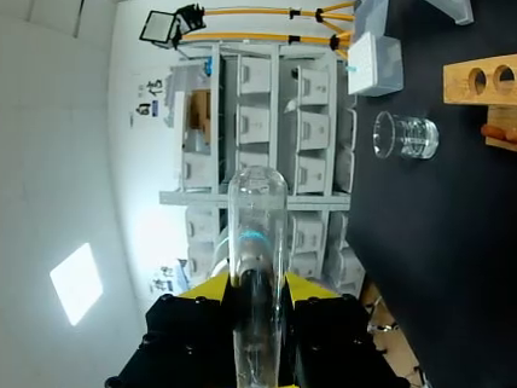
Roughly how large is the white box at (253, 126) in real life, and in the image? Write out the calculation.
Real size ~ 25.7 cm
Edge pixels: (253, 106), (253, 143)
Size in pixels = 143 - 106 = 37 px
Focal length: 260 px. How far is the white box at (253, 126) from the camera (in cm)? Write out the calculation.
Depth = focal length * real size / size in pixels = 260 * 25.7 / 37 = 180.6 cm
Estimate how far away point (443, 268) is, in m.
0.26
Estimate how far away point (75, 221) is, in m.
1.84
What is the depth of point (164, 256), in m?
2.61
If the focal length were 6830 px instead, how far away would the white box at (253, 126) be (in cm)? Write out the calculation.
Depth = focal length * real size / size in pixels = 6830 * 25.7 / 37 = 4744.1 cm
